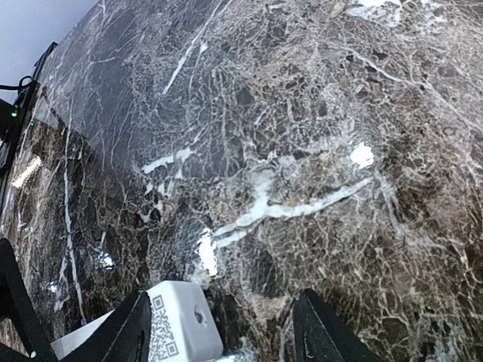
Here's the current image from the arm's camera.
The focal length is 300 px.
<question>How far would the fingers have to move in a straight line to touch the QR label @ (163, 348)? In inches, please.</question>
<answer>1.3 in</answer>
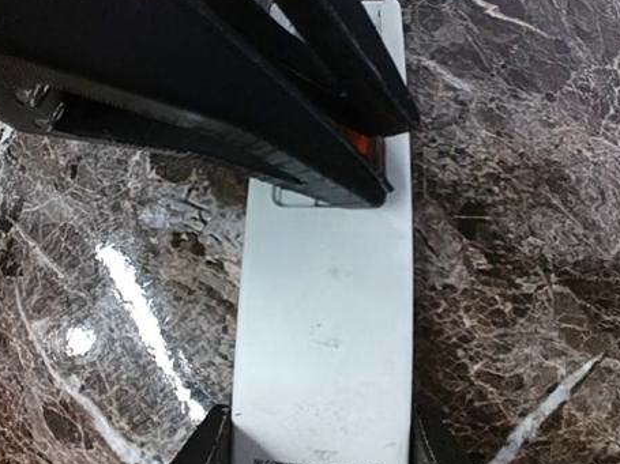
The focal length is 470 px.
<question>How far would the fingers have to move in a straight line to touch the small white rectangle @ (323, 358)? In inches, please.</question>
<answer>0.8 in</answer>
